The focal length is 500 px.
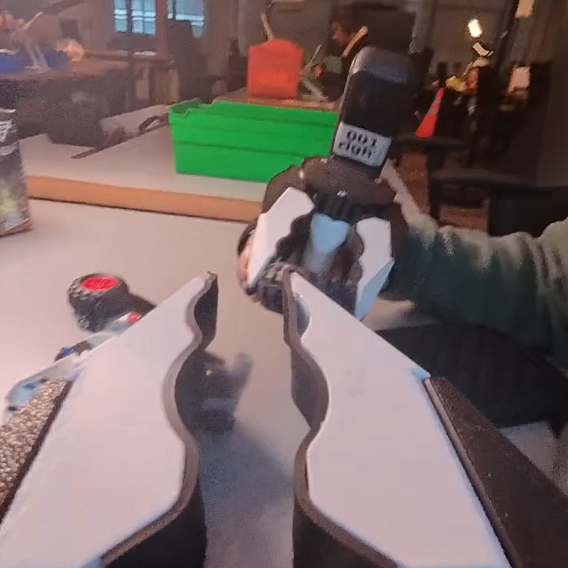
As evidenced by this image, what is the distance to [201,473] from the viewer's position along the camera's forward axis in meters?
0.29

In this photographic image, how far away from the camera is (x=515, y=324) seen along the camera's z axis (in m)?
0.46

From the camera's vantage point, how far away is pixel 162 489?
0.232 feet

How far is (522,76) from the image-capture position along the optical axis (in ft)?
16.07

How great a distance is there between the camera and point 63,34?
271.4 cm

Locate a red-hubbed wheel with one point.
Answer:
[95, 293]

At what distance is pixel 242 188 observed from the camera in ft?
2.62

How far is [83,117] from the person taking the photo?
3.426 ft
